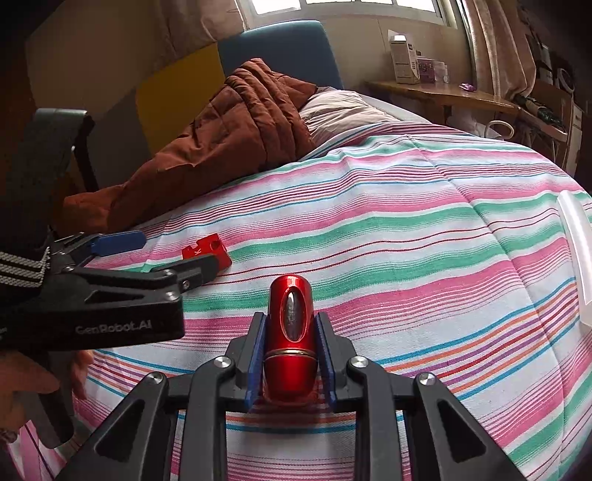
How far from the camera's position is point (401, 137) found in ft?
0.834

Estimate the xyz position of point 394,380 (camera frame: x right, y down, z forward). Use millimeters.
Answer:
(39, 45, 70)

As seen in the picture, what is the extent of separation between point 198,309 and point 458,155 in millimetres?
329

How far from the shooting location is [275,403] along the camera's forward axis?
89mm

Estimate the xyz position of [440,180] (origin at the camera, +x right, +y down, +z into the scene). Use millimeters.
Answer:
(149, -78, 182)

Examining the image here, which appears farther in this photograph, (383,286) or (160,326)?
(383,286)

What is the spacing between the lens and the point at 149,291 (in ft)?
0.291

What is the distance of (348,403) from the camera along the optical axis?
65 millimetres

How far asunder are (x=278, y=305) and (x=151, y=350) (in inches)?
4.27

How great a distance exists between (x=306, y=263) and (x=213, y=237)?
0.266 ft

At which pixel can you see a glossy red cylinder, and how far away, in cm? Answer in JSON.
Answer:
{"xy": [292, 300], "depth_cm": 11.4}

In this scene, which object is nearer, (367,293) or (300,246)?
(367,293)

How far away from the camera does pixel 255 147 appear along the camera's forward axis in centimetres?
26.9

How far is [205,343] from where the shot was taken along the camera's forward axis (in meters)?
0.133

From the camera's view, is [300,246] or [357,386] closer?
[357,386]

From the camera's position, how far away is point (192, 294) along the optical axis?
166 millimetres

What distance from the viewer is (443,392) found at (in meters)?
0.055

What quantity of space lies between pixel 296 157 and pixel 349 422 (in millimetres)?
306
